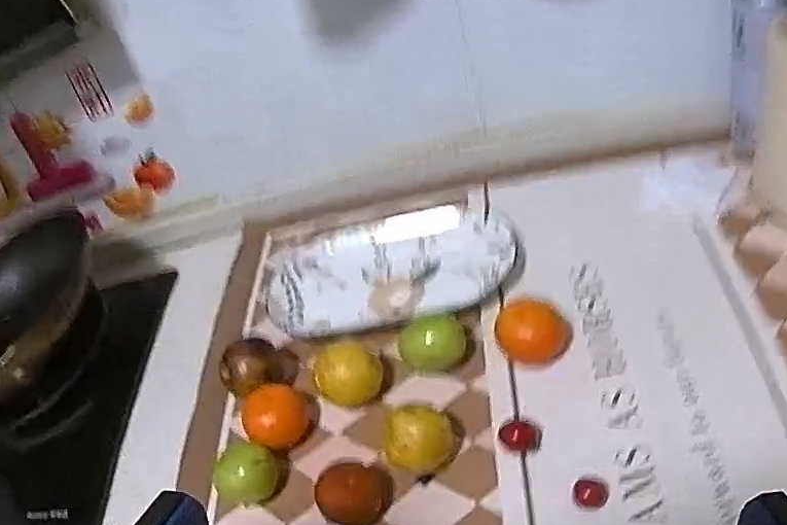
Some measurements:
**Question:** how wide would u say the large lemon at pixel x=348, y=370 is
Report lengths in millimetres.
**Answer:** approx. 64 millimetres

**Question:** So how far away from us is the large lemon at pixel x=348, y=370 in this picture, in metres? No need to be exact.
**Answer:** approx. 0.55 metres

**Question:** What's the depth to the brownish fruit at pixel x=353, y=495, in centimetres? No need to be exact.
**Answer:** approx. 47 centimetres

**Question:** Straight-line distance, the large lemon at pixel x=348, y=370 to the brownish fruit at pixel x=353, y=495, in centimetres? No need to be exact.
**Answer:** approx. 12 centimetres

